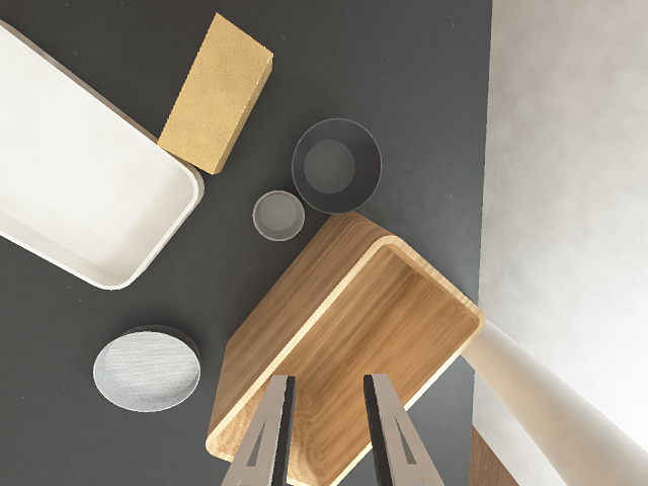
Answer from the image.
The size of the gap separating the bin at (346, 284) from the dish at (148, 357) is 3.4cm.
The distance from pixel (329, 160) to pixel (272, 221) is 11.1cm.
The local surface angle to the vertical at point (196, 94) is 90 degrees.
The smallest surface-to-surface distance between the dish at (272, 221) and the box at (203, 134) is 5.5cm.
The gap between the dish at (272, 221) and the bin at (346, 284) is 2.9cm.
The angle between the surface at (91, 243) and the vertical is 90 degrees.
